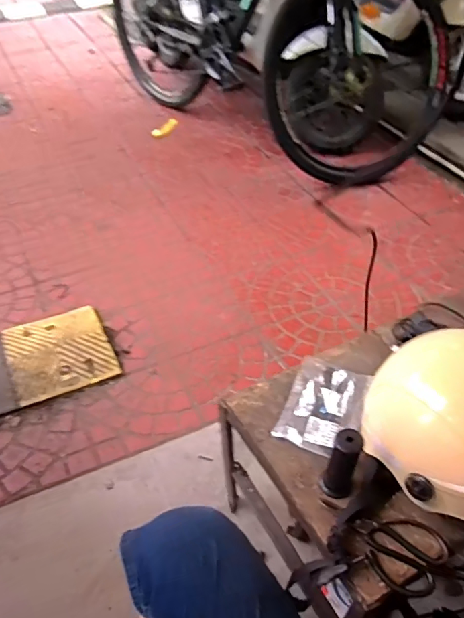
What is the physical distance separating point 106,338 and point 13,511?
19.53 inches

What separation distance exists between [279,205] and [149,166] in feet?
1.89

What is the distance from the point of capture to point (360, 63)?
178.7cm

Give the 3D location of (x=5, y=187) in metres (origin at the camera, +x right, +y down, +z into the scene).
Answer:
(-0.811, -0.418, 1.983)

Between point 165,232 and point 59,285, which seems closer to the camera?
point 59,285

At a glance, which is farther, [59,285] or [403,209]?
[403,209]

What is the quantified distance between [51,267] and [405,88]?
64.19 inches

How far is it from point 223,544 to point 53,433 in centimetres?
71.9

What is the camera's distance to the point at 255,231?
1710 mm

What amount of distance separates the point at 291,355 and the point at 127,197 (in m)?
0.95

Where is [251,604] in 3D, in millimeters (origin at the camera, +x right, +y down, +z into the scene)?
(21, 322, 496)

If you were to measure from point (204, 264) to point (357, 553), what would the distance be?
1134 mm

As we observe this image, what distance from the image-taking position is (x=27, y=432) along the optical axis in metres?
1.14

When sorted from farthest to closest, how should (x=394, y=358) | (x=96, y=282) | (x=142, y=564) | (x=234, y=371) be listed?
(x=96, y=282) → (x=234, y=371) → (x=394, y=358) → (x=142, y=564)

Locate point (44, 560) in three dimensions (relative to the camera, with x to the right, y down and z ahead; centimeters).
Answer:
(-35.9, 48.1, 90.8)

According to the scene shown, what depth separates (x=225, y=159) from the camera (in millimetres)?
2128

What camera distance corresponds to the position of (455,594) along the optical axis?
0.84 m

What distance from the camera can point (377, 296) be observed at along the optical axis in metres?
1.43

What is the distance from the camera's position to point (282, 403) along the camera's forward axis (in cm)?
71.6

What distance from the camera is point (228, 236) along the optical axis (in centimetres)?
169.8

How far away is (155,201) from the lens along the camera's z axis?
1.88 meters

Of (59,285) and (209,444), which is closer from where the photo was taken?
(209,444)

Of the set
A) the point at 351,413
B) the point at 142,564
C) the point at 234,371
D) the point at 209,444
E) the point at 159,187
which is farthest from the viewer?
the point at 159,187
